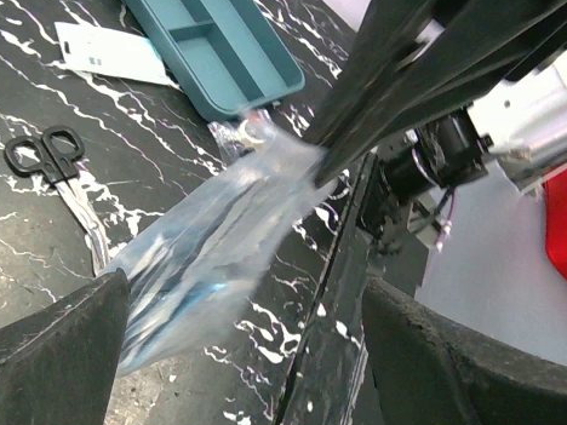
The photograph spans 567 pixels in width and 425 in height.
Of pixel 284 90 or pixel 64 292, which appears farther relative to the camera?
pixel 284 90

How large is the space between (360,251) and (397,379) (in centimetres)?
43.9

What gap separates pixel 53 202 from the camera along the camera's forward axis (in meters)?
0.36

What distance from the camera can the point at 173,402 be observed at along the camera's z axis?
13.97 inches

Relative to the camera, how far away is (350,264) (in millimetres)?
531

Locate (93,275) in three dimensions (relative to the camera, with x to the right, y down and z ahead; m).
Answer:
(-0.147, 0.049, 0.357)

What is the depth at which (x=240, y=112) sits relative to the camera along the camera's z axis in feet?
1.60

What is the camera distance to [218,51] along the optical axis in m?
0.54

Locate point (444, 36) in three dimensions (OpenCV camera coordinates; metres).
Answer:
(0.041, -0.046, 0.127)

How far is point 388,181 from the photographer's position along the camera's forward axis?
23.73 inches

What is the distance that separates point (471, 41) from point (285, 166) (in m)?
0.06

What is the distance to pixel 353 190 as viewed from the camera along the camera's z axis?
0.58 metres

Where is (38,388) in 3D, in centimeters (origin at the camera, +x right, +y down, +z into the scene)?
(-4.6, 3.3, 8.4)

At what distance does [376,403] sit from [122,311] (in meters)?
0.39

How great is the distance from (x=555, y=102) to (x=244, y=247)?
16.42 inches

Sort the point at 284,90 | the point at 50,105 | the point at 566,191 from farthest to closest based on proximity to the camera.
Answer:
the point at 566,191 > the point at 284,90 > the point at 50,105

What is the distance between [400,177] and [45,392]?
0.54 metres

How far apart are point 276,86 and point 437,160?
8.07 inches

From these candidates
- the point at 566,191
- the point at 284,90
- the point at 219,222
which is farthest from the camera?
the point at 566,191

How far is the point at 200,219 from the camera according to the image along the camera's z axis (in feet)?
0.46

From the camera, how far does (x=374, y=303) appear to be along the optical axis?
136 millimetres

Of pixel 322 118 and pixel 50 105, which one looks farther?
pixel 50 105
